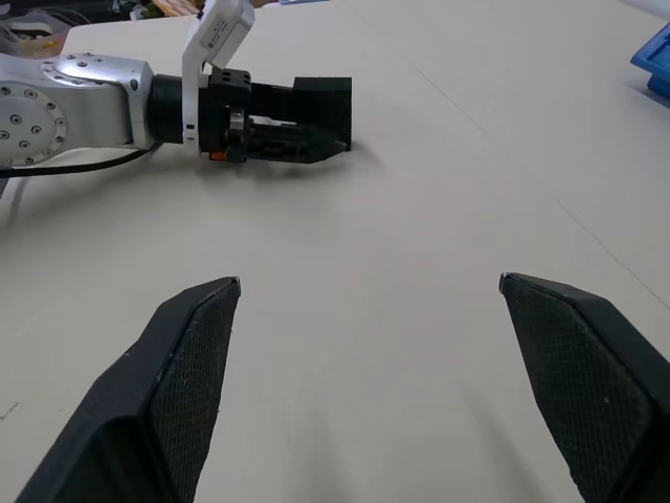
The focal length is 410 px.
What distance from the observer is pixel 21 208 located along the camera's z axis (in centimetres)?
28.5

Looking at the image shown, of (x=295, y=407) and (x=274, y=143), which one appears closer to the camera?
(x=295, y=407)

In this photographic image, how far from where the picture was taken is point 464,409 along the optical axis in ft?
0.600

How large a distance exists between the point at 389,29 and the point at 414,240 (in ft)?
1.209

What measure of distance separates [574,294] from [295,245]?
195 mm

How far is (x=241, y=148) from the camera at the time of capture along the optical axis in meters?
0.288

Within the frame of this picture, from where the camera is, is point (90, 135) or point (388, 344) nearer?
point (388, 344)

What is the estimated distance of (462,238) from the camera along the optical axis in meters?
0.267

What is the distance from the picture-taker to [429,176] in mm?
311

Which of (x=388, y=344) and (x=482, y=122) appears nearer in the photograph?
(x=388, y=344)

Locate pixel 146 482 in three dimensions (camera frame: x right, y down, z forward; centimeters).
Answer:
(-2.8, 3.5, 6.2)

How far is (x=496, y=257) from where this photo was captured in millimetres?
256

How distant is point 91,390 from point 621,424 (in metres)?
0.080

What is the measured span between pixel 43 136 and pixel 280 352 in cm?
20.8

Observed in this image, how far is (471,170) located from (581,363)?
26.8 cm

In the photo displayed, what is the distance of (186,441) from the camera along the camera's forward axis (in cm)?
6.8

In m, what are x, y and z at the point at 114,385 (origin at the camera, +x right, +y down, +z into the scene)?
(-0.032, 0.020, 0.061)

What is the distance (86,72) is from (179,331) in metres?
0.267

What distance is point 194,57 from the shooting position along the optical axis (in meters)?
0.260

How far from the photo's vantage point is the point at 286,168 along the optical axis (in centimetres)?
31.6

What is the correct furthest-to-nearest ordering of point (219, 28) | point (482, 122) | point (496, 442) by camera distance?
point (482, 122), point (219, 28), point (496, 442)

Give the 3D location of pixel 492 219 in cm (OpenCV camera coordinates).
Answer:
(11.1, -2.2, 28.0)

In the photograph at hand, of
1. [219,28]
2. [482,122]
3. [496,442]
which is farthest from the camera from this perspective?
[482,122]
